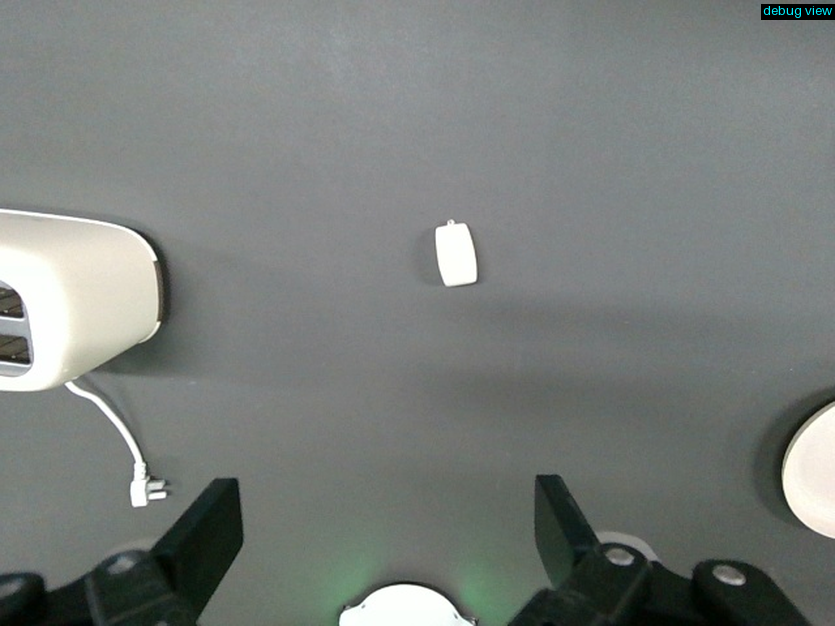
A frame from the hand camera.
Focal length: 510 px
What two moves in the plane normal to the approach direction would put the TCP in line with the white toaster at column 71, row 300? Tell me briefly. 28.5 cm left and 5.5 cm up, roughly.
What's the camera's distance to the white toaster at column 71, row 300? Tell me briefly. Roughly 42.1 cm.
